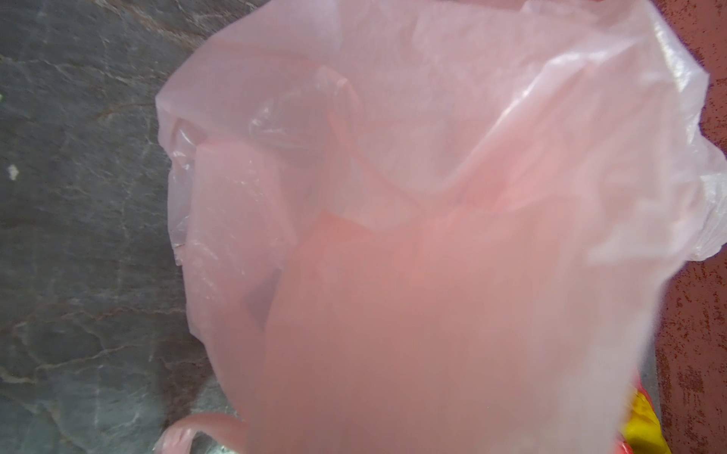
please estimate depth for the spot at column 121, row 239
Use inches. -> Approximately 4.6 inches.
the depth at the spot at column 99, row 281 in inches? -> The depth is 4.4 inches.
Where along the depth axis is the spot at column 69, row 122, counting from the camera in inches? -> It's roughly 4.5 inches from the lens.
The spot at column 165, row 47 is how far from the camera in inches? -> About 5.4 inches.
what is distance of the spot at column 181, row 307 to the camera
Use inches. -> Maybe 4.9 inches.
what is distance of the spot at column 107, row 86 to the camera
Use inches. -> It's about 4.8 inches away.
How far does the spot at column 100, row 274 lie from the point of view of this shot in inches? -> Its depth is about 4.4 inches.
